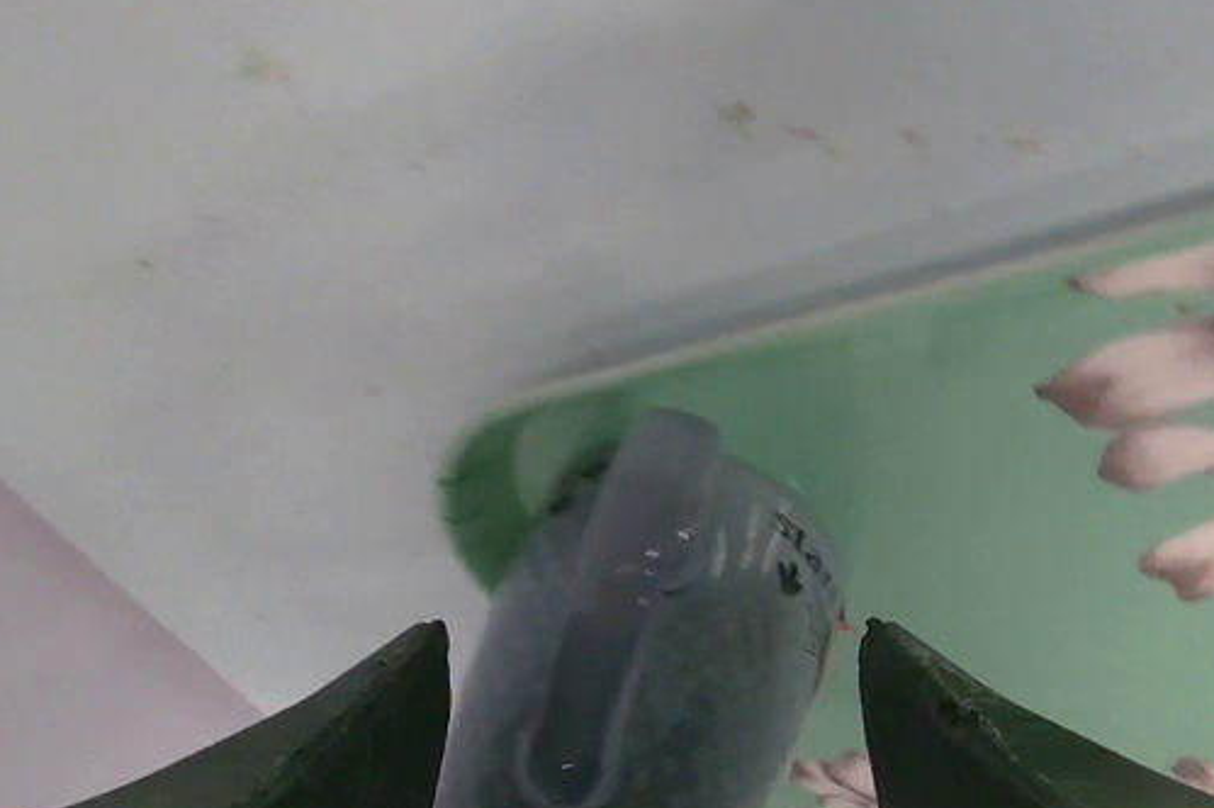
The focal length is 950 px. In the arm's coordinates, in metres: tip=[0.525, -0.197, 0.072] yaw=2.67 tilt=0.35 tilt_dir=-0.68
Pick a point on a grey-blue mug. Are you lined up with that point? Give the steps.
Grey-blue mug: at (636, 733)
Going straight down, the gripper lands at: (658, 628)
Offset right in the picture: about 0.001 m
Offset up in the picture: about -0.009 m
Picture right, in the arm's axes = (cos(yaw), sin(yaw)) = (cos(2.67), sin(2.67)) = (-0.891, 0.454)
Picture up, in the arm's axes = (-sin(yaw), cos(yaw)) = (-0.454, -0.891)
Move = offset right * picture right + offset up * picture up = 0.001 * (-0.891, 0.454) + (-0.009) * (-0.454, -0.891) = (0.003, 0.008) m
Goal = tip + move = (0.525, -0.197) + (0.003, 0.008) = (0.528, -0.189) m
Length of the move = sqrt(0.003^2 + 0.008^2) = 0.009 m
Lined up (within 0.02 m)? 0.009 < 0.02, so yes
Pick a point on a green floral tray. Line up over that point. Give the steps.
Green floral tray: at (1098, 490)
Going straight down, the gripper lands at: (658, 628)
Offset right in the picture: about 0.064 m
Offset up in the picture: about 0.004 m
Picture right, in the arm's axes = (cos(yaw), sin(yaw)) = (cos(2.67), sin(2.67)) = (-0.891, 0.454)
Picture up, in the arm's axes = (-sin(yaw), cos(yaw)) = (-0.454, -0.891)
Move = offset right * picture right + offset up * picture up = 0.064 * (-0.891, 0.454) + 0.004 * (-0.454, -0.891) = (-0.059, 0.025) m
Goal = tip + move = (0.525, -0.197) + (-0.059, 0.025) = (0.466, -0.172) m
Length of the move = sqrt((-0.059)^2 + 0.025^2) = 0.064 m
Lined up before the move (within 0.02 m)? 0.064 >= 0.02, so no
